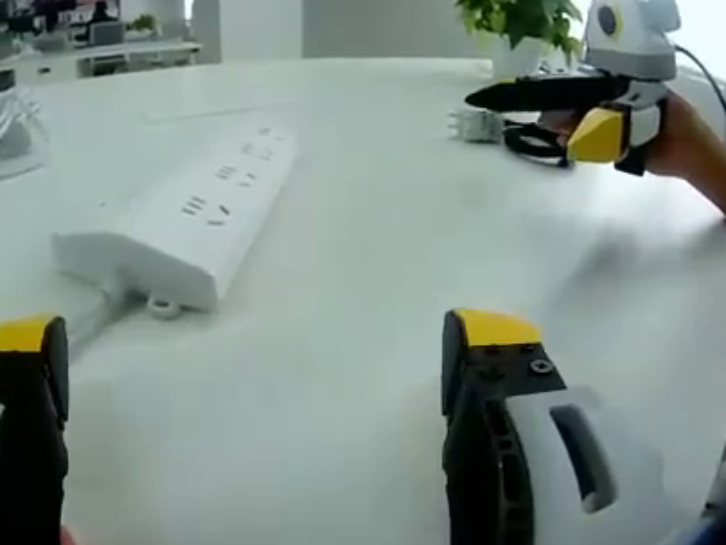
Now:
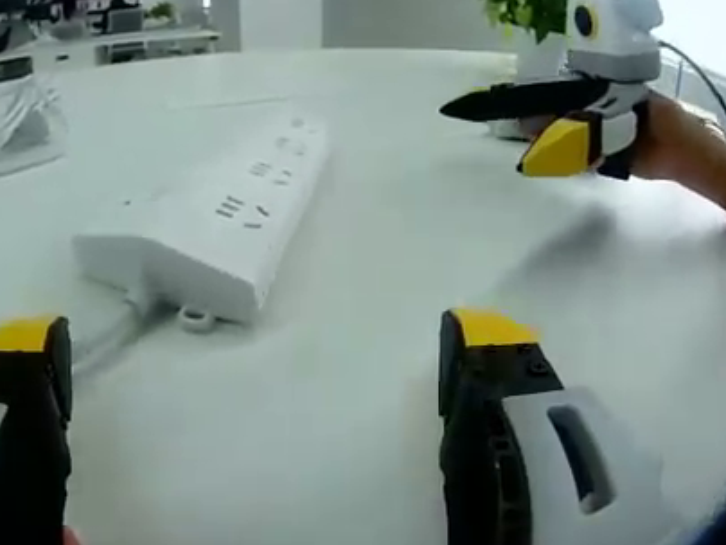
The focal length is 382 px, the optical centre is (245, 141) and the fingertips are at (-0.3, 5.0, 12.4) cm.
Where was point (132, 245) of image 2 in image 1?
[106, 242]
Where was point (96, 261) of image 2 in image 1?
[72, 257]
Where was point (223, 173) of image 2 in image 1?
[191, 177]
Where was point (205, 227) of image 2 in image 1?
[173, 225]
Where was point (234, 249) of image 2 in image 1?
[198, 244]
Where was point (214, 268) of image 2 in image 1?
[181, 262]
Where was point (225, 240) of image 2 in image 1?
[190, 236]
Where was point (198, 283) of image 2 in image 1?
[166, 275]
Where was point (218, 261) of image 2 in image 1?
[184, 256]
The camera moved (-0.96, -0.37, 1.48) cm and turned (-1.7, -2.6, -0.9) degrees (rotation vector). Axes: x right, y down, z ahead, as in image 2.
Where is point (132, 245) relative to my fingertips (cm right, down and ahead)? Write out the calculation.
In image 1: (106, 242)
Lens distortion: small
Without the rotation = (106, 242) rotated by (1.7, 2.6, 0.9) degrees = (125, 227)
Parallax in y = 227 - 245 = -18 px
Pixels from centre = 227 - 141 = 86 px
Depth = (focal length · move down - pixels from centre · move ahead) / parallax = (382 · (-0.37) - 86 · 1.48) / (-18) = (-141.34 - 127.28) / (-18) = -268.62 / (-18) = 14.9 cm
Right of the camera ≈ -4.7 cm
Down from the camera ≈ 4.3 cm
From the fingertips = (right, down, depth) - fingertips = (-4.7, 4.3, 14.9) - (-0.3, 5.0, 12.4) = (-4.4, -0.7, 2.5) cm
Between the fingers? no
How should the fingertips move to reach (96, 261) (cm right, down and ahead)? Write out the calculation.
In image 1: (72, 257)
Lens distortion: too large to triangulate
Estimated depth ≈ 16.1 cm
Right of the camera ≈ -6.9 cm
Down from the camera ≈ 5.6 cm
From the fingertips = (right, down, depth) - fingertips = (-6.9, 5.6, 16.1) - (-0.3, 5.0, 12.4) = (-6.6, 0.6, 3.7) cm
Between the fingers? no
